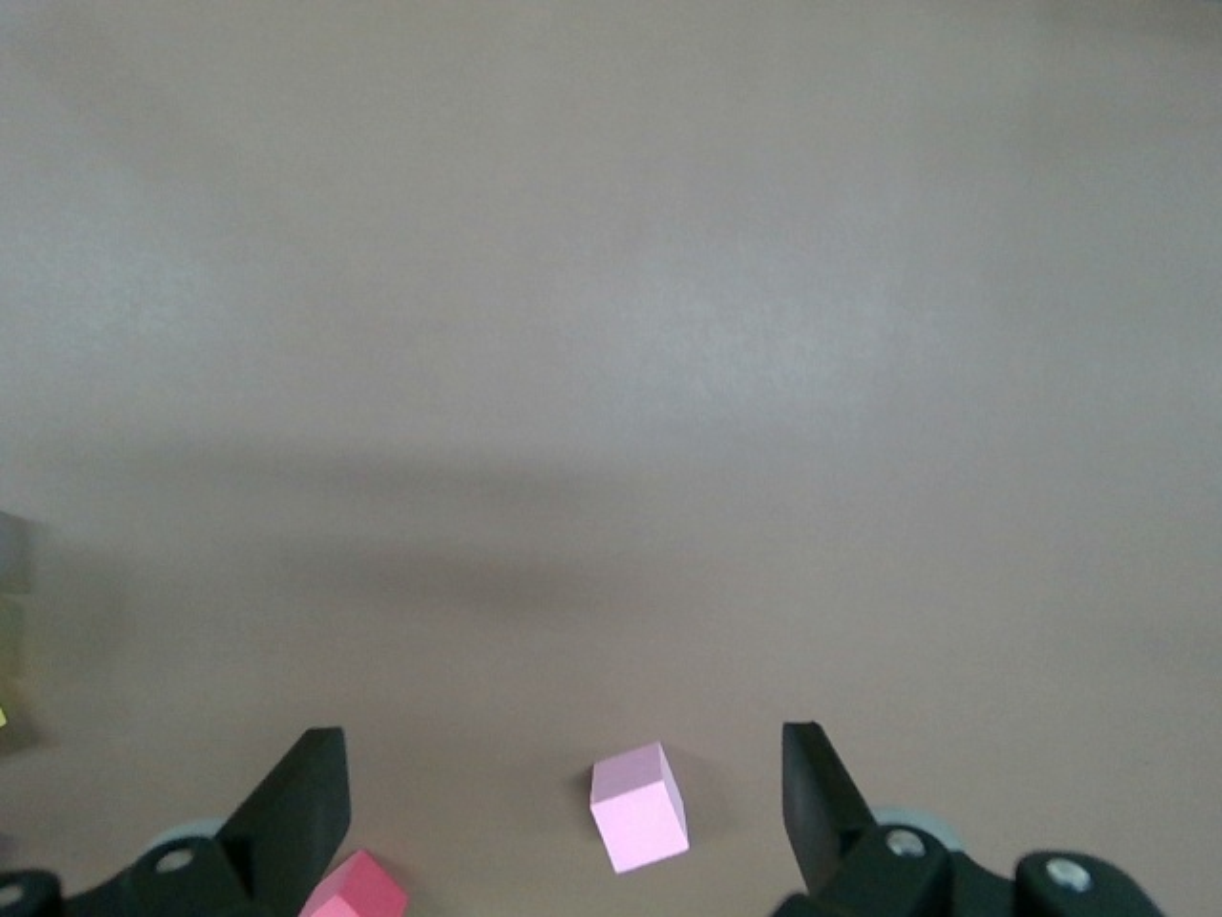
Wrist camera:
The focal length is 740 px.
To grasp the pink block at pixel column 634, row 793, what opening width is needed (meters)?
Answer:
0.067 metres
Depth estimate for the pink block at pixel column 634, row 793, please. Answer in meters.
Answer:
0.556 metres
